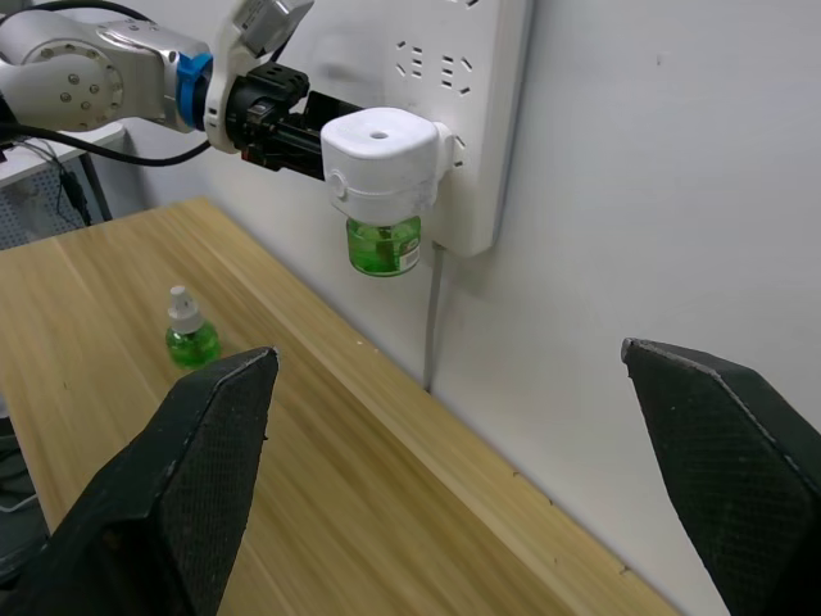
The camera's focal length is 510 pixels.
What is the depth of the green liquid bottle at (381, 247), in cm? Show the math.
Actual span ≈ 4.1 cm
Endpoints: (349, 249), (420, 246)
Apparent span = √((420 - 349)² + (249 - 246)²) = 71 px
Distance = focal length · actual span / apparent span = 510 · 4.1 / 71 = 29.5 cm
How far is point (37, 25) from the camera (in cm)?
26.9
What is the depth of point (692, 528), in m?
0.079
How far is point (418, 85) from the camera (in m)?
0.298
